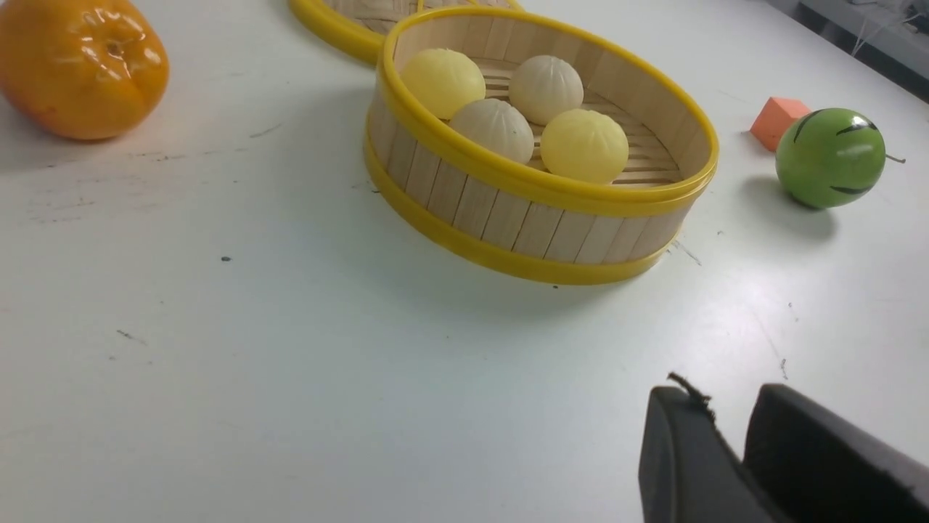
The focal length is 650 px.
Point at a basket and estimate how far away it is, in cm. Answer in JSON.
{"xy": [536, 217], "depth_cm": 35.0}
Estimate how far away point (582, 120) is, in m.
0.405
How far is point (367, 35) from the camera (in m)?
0.503
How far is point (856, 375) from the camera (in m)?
0.392
